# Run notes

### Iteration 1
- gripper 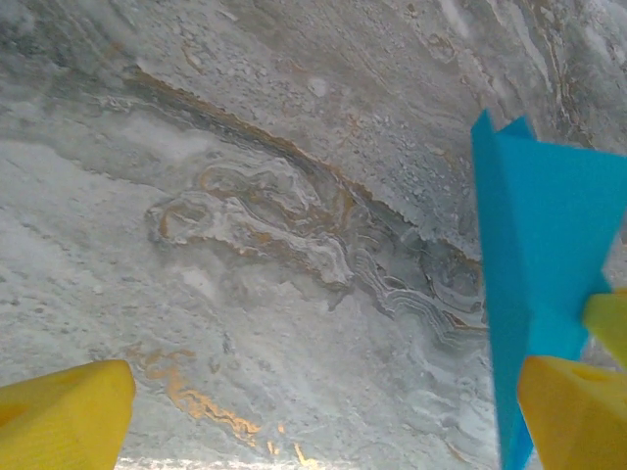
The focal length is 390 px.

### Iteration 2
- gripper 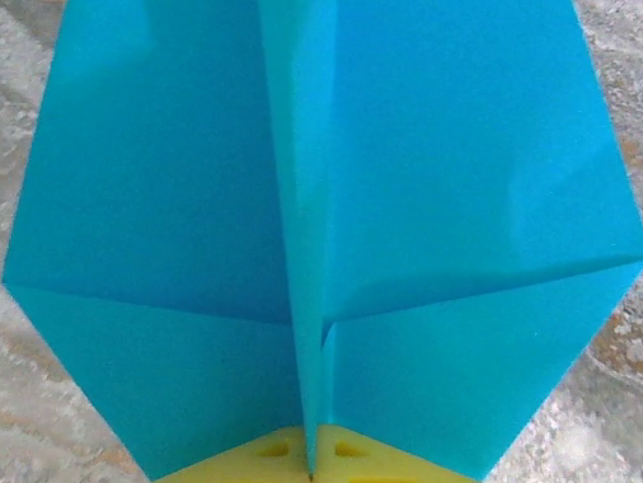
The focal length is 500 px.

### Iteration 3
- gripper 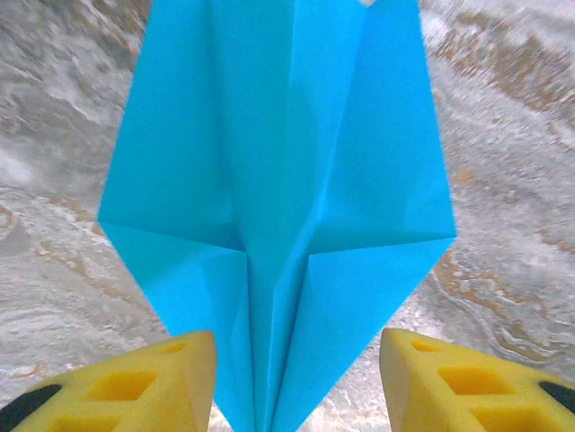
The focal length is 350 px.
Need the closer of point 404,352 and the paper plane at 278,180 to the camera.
point 404,352
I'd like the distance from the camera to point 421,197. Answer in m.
0.125
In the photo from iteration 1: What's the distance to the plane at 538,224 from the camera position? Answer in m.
0.190
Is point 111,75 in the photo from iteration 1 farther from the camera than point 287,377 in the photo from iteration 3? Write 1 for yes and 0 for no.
1
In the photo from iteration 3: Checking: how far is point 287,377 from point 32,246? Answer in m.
0.118
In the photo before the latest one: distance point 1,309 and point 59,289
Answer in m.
0.040
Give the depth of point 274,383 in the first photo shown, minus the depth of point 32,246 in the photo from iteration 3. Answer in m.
0.041
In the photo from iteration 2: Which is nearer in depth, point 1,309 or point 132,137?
point 132,137
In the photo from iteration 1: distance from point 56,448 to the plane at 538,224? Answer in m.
0.203
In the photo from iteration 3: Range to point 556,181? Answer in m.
0.158
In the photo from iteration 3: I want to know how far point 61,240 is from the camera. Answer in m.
0.147
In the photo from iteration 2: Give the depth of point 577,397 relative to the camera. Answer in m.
0.127
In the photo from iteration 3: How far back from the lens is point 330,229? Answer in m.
0.132
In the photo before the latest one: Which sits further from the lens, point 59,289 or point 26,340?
point 26,340
